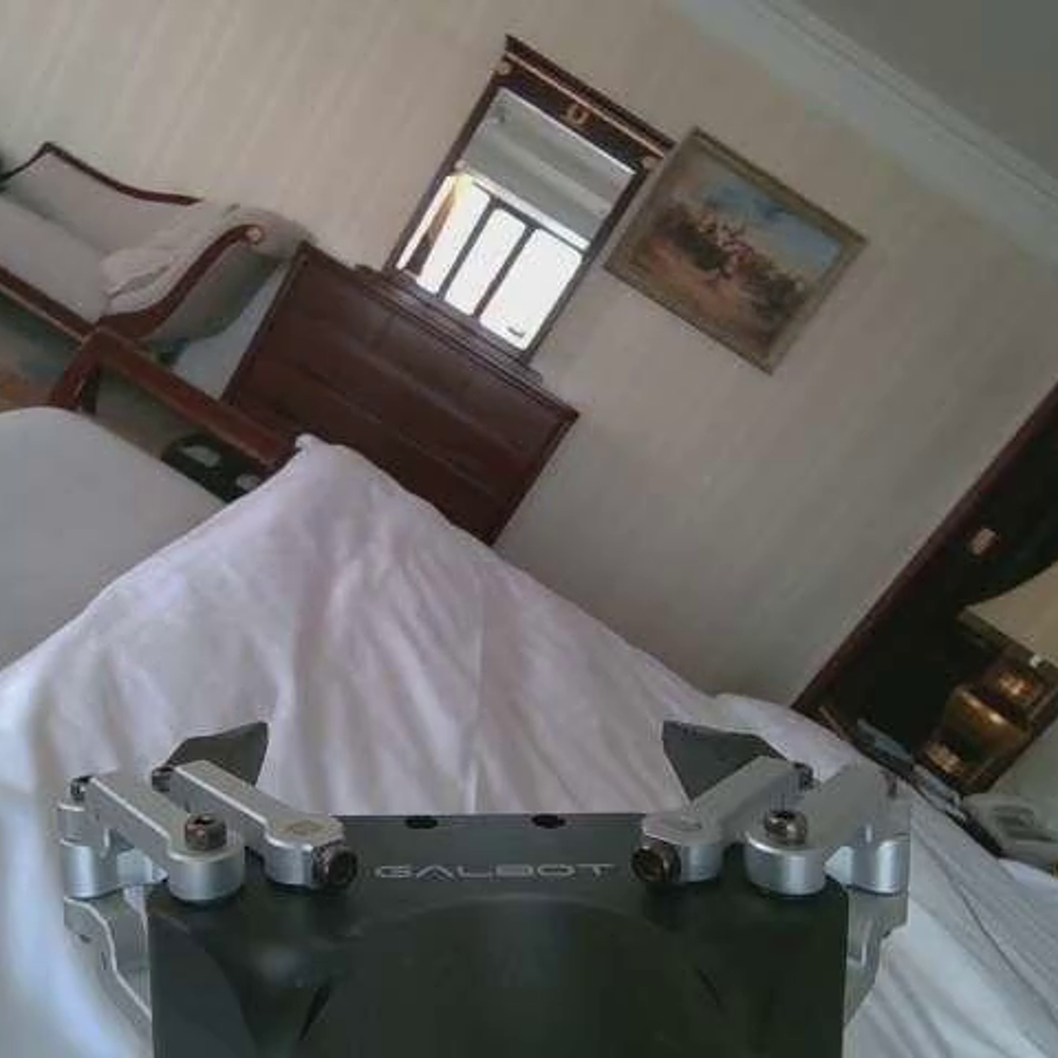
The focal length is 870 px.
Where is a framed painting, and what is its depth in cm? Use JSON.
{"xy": [721, 243], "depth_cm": 341.3}
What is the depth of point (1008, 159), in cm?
322.5
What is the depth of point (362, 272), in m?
3.14
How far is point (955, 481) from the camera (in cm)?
357.0
